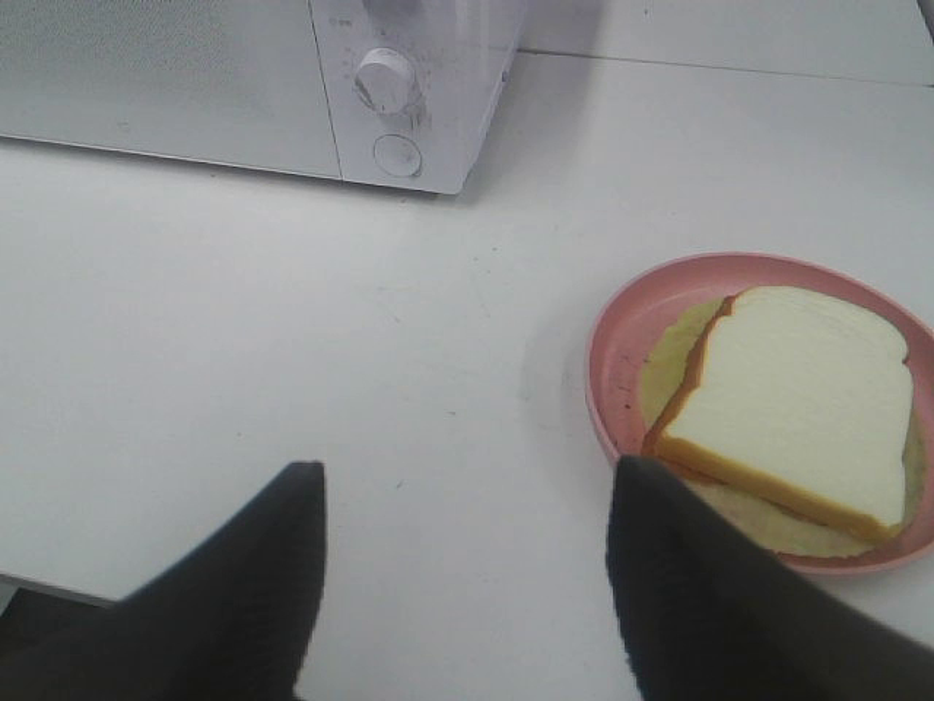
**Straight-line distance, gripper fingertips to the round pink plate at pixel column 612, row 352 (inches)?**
13.3 inches

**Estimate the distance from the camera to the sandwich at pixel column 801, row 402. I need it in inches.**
14.5 inches

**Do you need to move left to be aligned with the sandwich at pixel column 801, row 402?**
no

